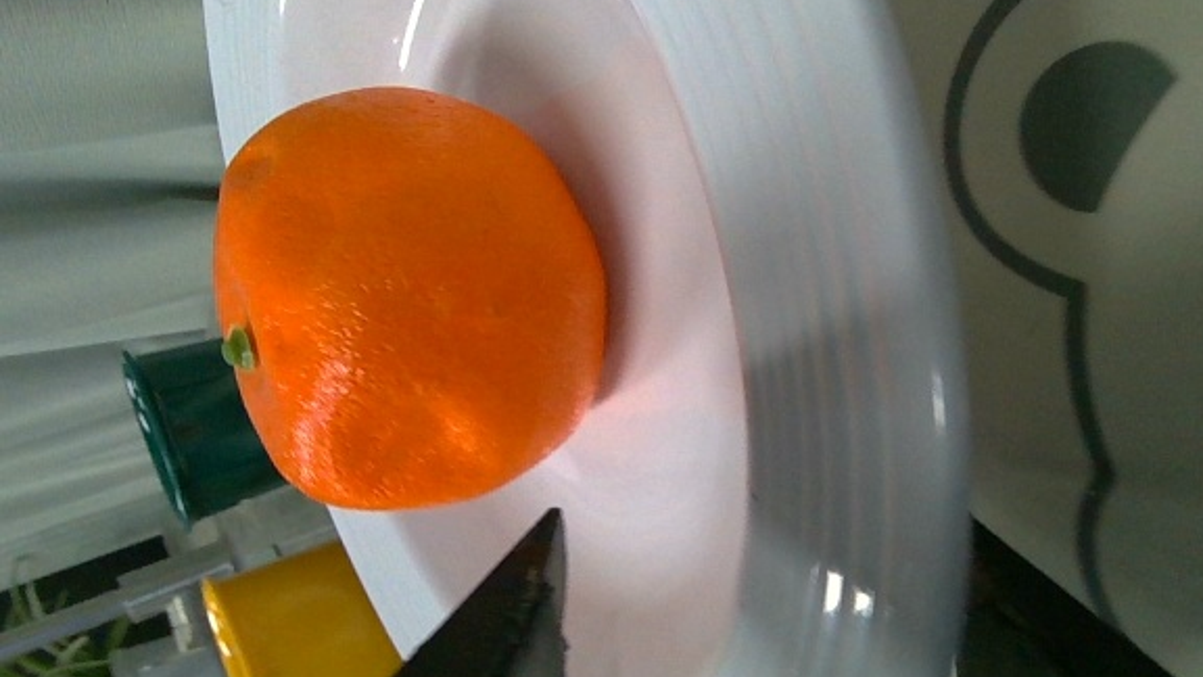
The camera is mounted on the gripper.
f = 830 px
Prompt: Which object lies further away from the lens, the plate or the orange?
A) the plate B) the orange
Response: B) the orange

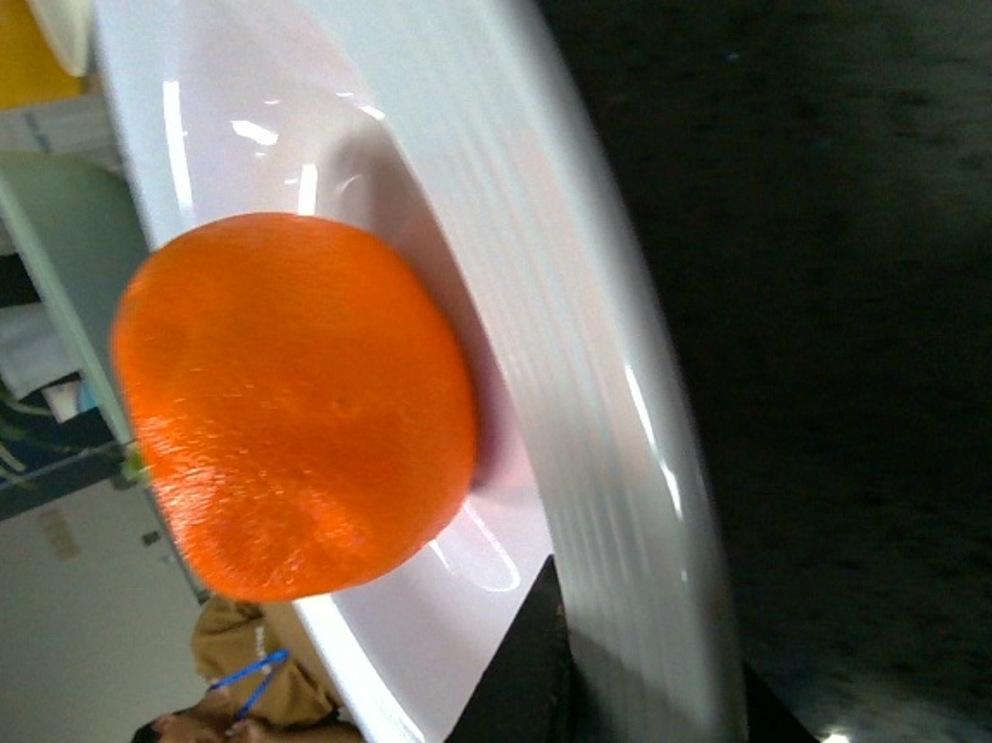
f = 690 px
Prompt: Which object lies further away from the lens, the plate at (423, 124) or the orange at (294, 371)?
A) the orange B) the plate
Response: A) the orange

